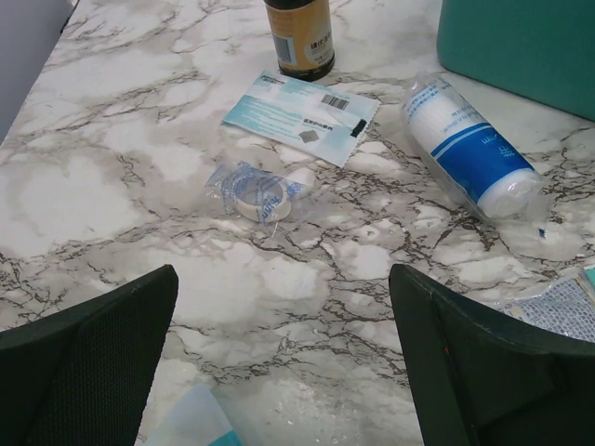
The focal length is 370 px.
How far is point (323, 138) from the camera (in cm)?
24.5
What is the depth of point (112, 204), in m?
0.249
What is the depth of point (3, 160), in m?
0.290
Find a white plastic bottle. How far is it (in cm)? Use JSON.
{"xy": [498, 180], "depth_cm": 17.1}
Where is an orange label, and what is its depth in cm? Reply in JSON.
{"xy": [302, 36], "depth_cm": 24.7}
